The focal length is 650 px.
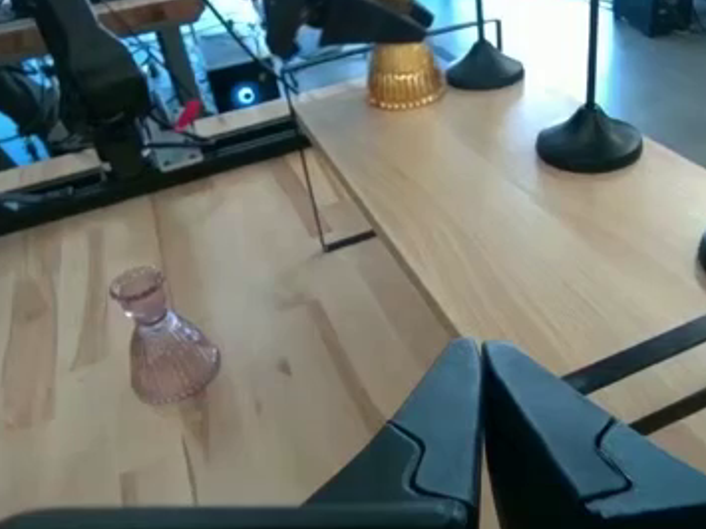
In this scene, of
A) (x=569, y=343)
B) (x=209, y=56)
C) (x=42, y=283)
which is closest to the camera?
(x=569, y=343)

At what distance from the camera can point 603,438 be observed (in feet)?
0.23

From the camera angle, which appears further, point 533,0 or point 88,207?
point 533,0

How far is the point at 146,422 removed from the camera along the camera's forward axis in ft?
1.63

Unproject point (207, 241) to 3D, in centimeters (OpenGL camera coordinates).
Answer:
(-14.8, 2.4, -69.4)

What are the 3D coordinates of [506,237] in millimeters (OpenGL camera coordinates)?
(85, 15, -352)

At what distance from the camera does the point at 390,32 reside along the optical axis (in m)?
0.49

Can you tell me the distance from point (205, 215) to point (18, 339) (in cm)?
22.2

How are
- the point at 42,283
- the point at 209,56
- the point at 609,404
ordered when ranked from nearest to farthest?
1. the point at 609,404
2. the point at 42,283
3. the point at 209,56

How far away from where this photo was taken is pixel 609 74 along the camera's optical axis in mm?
2934

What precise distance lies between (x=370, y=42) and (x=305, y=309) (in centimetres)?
22.8

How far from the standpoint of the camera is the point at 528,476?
77 millimetres

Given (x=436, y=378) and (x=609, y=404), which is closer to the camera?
(x=436, y=378)

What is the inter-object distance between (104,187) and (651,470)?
80.2 centimetres

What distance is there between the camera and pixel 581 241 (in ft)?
1.11

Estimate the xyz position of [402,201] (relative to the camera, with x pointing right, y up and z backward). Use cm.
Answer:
(3.2, 3.9, -40.2)

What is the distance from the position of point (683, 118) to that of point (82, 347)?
254.1 cm

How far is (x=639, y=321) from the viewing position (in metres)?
0.28

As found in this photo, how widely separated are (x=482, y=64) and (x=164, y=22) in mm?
1400

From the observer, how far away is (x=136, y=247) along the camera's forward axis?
27.79 inches

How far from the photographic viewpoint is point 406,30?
0.49 meters

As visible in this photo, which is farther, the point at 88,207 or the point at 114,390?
the point at 88,207

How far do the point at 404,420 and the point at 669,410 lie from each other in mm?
213
